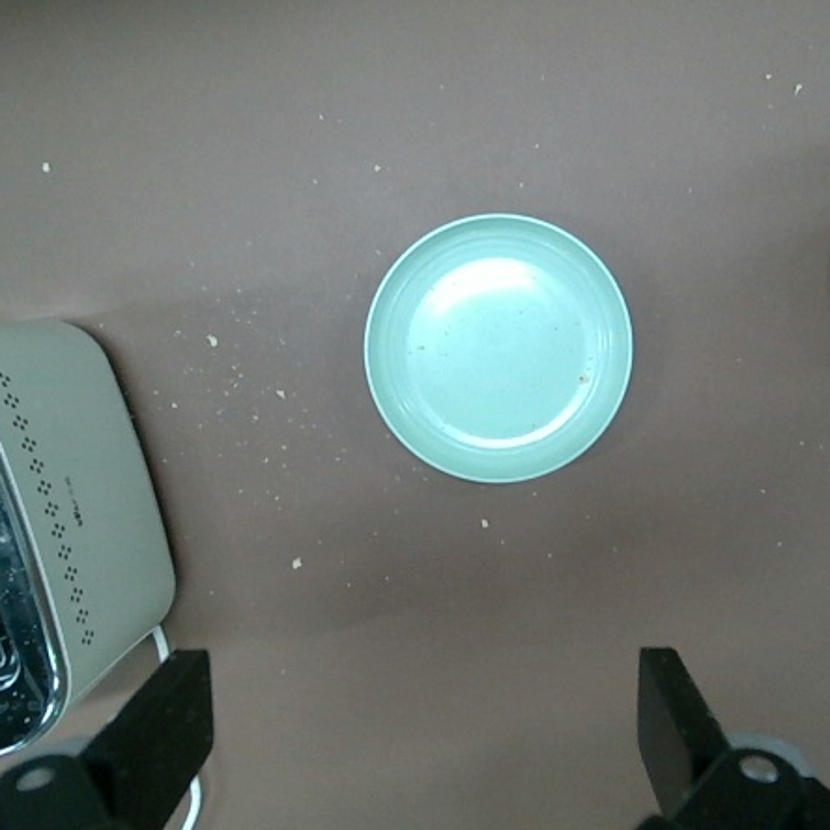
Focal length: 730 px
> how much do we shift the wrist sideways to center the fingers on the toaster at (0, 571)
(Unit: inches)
Centering the tool tip on the toaster at (0, 571) calls for a sideways translation of 9.6 inches to the left.
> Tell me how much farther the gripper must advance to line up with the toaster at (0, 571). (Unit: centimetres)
Looking down the gripper's axis, the fingertips are behind the toaster at (0, 571) by 21.6 centimetres.
